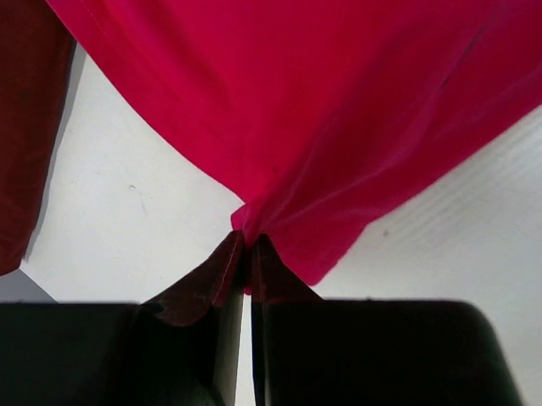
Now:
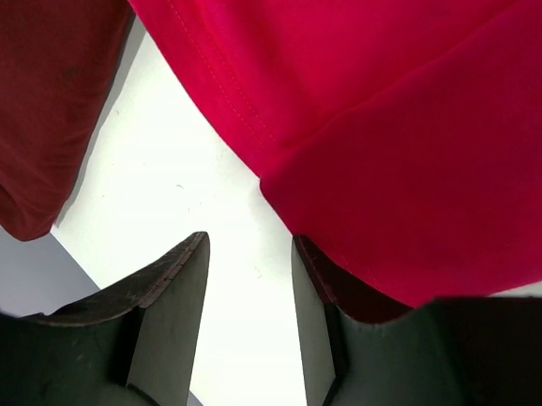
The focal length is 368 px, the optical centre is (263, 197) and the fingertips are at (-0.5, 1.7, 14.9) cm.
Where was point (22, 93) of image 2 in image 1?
out of view
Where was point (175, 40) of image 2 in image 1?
[107, 53]
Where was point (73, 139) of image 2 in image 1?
[34, 160]
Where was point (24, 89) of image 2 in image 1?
out of view
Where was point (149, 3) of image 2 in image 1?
[82, 26]
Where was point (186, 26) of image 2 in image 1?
[113, 42]
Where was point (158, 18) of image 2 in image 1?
[90, 37]
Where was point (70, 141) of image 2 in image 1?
[32, 162]
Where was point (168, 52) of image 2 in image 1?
[102, 62]
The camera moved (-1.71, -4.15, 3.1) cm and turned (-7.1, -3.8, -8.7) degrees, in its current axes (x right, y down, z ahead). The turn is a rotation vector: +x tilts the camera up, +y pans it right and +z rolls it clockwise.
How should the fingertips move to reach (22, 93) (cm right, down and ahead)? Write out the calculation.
In image 1: out of view, so can't triangulate
Estimated depth: about 18.1 cm
Right of the camera: about -12.0 cm
Down from the camera: about -5.2 cm
Offset = (right, down, depth) - fingertips = (-12.0, -5.2, 18.1) - (-0.5, 1.7, 14.9) = (-11.5, -6.9, 3.2) cm
Would closing now pinch that exact spot? no
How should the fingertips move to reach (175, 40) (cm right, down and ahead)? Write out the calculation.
In image 1: (107, 53)
Lens distortion: small
Without the rotation = (107, 53) rotated by (7.1, 3.8, 8.7) degrees = (154, -20)
Parallax in y = -20 - 40 = -60 px
Pixels from centre = -20 - 197 = -217 px
Depth = (focal length * move down - pixels from centre * move ahead) / parallax = (368 * (-4.15) - (-217) * 3.1) / (-60) = (-1527.2 - (-672.7)) / (-60) = -854.5 / (-60) = 14.2 cm
Right of the camera = (x - centre x) * depth / focal length = (175 - 263) * 14.2 / 368 = -3.4 cm
Down from the camera = (y - centre y) * depth / focal length = (40 - 197) * 14.2 / 368 = -6.1 cm
Offset = (right, down, depth) - fingertips = (-3.4, -6.1, 14.2) - (-0.5, 1.7, 14.9) = (-2.9, -7.8, -0.7) cm
Would closing now pinch that exact spot? no
